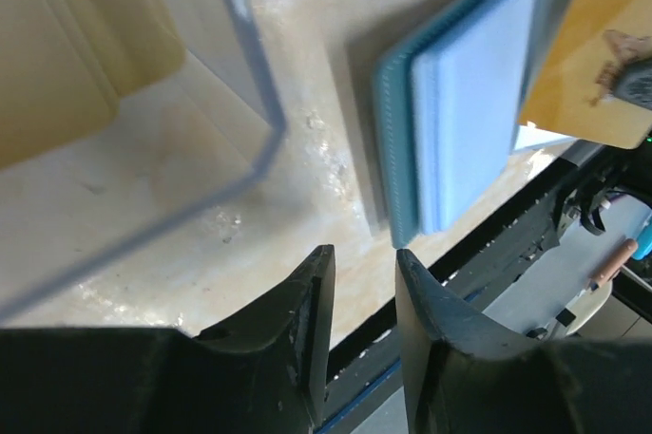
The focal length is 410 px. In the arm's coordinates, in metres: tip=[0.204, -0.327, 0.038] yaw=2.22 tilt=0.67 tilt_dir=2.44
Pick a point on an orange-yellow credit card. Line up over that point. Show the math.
Orange-yellow credit card: at (636, 16)
Going straight down, the gripper lands at: (319, 216)
Offset right in the picture ≈ 0.114 m
Offset up in the picture ≈ 0.067 m
Picture right, in the arm's axes = (cos(yaw), sin(yaw)) = (cos(2.22), sin(2.22)) = (-0.605, 0.797)
Picture up, in the arm's axes = (-sin(yaw), cos(yaw)) = (-0.797, -0.605)
Move = offset right × picture right + offset up × picture up = 0.114 × (-0.605, 0.797) + 0.067 × (-0.797, -0.605) = (-0.122, 0.050) m
New position = tip + move = (0.204, -0.327) + (-0.122, 0.050) = (0.082, -0.277) m
Length of the move = √((-0.122)² + 0.050²) = 0.132 m
Lined up before moving (within 0.02 m)? 0.132 ≥ 0.02, so no
